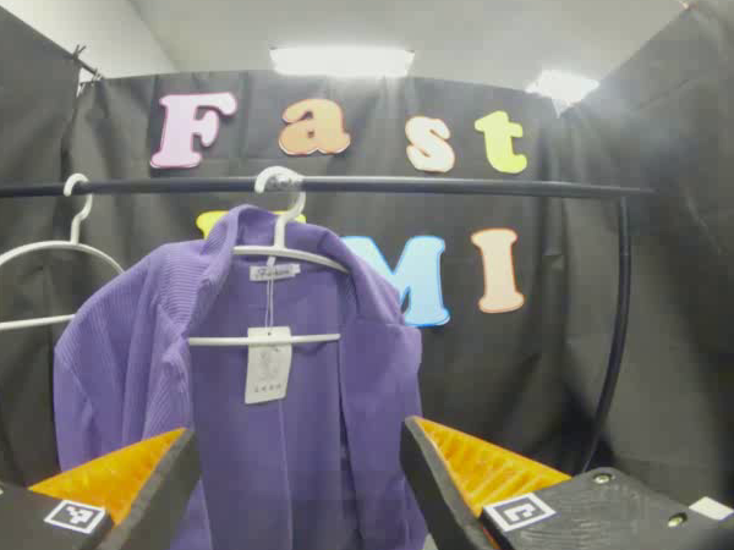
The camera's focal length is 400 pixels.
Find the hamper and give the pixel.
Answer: Not in frame.
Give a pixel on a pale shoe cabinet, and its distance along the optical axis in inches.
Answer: Not found.
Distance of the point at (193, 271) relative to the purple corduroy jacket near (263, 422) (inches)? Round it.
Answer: 8 inches.
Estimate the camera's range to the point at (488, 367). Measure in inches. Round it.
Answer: 49 inches.
